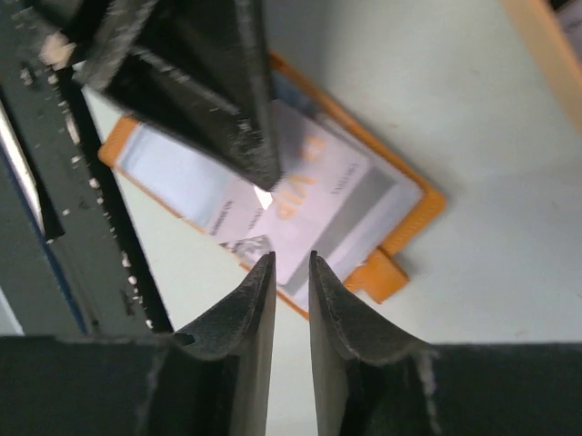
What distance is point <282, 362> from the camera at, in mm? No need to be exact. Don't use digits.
two hundred fifty millimetres
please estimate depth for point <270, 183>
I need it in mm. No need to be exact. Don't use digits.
one hundred eighty-five millimetres
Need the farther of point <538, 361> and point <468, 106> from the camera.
point <468, 106>
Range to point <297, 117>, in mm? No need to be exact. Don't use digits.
one hundred eighty-five millimetres
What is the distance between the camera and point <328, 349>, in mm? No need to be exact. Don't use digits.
seventy-two millimetres
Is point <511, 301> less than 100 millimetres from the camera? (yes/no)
no
